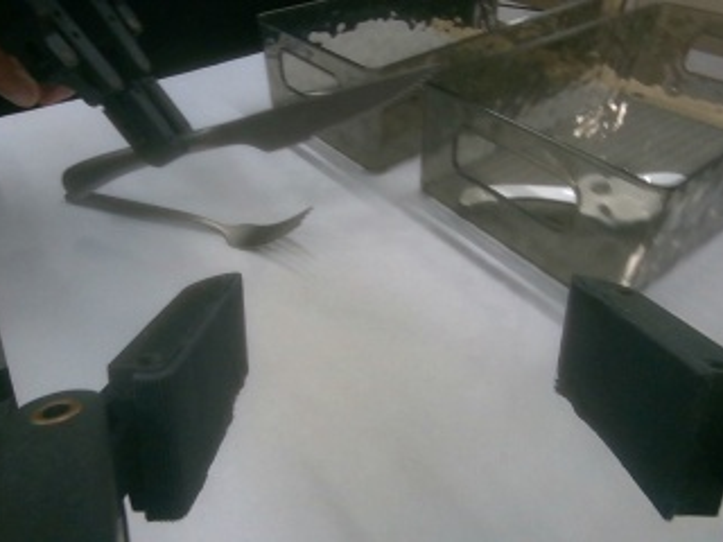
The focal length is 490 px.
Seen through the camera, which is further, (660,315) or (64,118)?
(64,118)

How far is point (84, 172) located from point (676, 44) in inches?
17.67

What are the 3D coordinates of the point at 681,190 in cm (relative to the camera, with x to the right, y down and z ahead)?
(13.5, -3.4, 20.7)

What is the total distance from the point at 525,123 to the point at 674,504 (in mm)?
344

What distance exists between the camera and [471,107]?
0.264 meters

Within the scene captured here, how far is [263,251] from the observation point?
295mm

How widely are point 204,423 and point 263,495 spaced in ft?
0.420

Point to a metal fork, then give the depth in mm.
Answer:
[220, 226], 310 mm

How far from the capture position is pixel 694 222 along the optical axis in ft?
0.814

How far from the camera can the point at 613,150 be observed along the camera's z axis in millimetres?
367

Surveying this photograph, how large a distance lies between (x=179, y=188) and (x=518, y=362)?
25.5cm

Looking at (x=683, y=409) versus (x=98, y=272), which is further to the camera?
(x=98, y=272)

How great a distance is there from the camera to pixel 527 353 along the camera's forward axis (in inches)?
9.24

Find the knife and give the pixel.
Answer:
(310, 111)

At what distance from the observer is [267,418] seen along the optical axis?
0.694ft

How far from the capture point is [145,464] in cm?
6.6

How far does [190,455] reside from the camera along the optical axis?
7.1cm

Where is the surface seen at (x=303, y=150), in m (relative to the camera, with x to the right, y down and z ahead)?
(-0.045, -0.094, 0.382)

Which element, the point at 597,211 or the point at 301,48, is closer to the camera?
the point at 597,211
